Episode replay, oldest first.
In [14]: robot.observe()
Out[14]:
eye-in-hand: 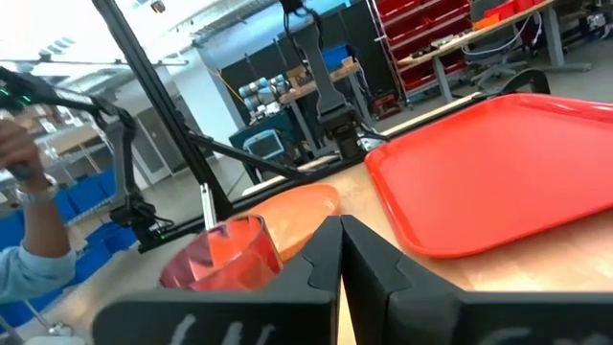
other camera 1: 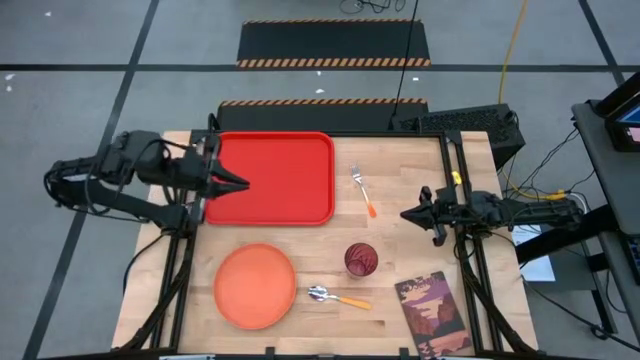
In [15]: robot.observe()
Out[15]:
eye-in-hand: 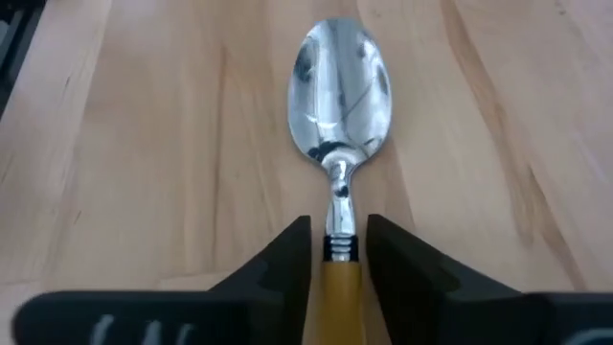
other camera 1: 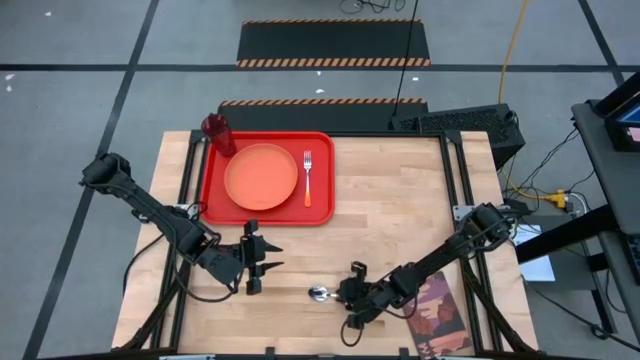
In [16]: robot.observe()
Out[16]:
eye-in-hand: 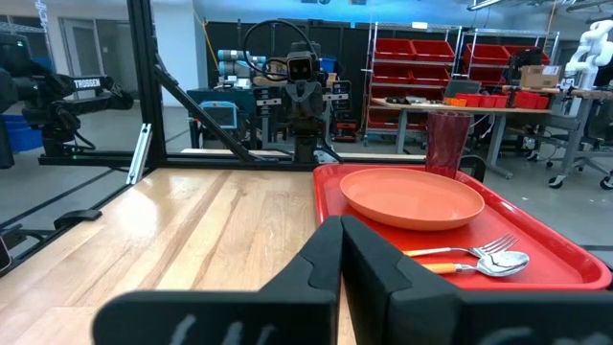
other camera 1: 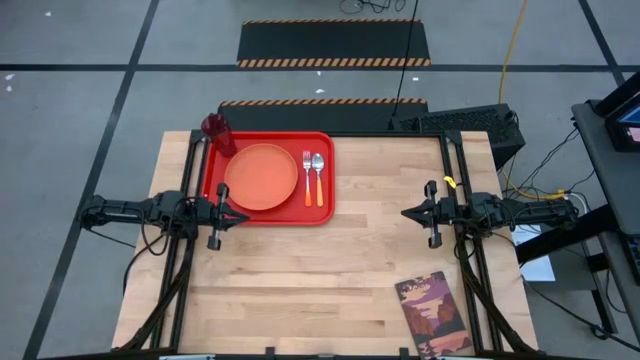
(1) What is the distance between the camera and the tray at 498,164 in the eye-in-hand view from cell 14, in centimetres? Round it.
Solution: About 45 centimeters.
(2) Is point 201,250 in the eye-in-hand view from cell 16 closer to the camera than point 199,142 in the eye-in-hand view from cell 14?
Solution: Yes.
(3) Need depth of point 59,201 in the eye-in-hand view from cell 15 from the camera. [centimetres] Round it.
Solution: About 12 centimeters.
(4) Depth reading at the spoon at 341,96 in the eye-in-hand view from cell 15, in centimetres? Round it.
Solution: About 11 centimeters.
